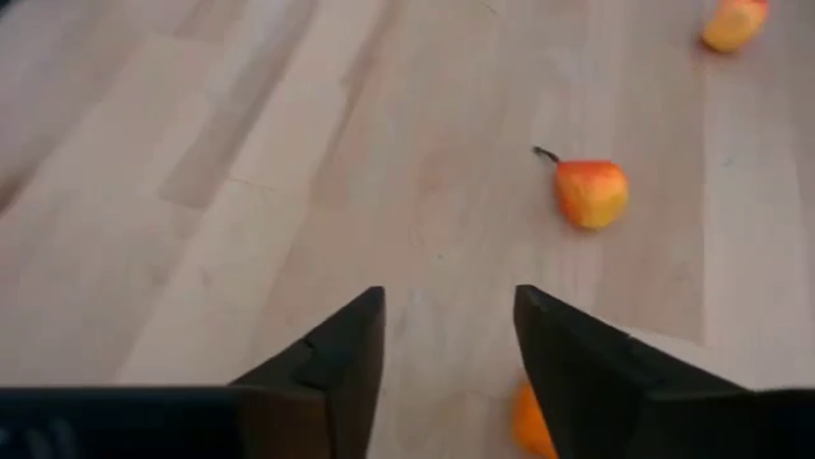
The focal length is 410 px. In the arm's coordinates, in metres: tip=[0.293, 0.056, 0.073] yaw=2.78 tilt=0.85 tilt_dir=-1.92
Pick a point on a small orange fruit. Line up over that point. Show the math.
Small orange fruit: at (532, 439)
Going straight down, the gripper lands at: (435, 355)
Gap right in the image ≈ 0.033 m
Gap up in the image ≈ -0.033 m
Image right, in the arm's axes = (cos(yaw), sin(yaw)) = (cos(2.78), sin(2.78)) = (-0.935, 0.354)
Image up, in the arm's axes = (-sin(yaw), cos(yaw)) = (-0.354, -0.935)
Move = gap right × image right + gap up × image up = 0.033 × (-0.935, 0.354) + (-0.033) × (-0.354, -0.935) = (-0.019, 0.043) m
New position = tip + move = (0.293, 0.056) + (-0.019, 0.043) = (0.274, 0.099) m
Distance to move = √((-0.019)² + 0.043²) = 0.047 m
Already lined up (within 0.02 m)? 0.047 ≥ 0.02, so no
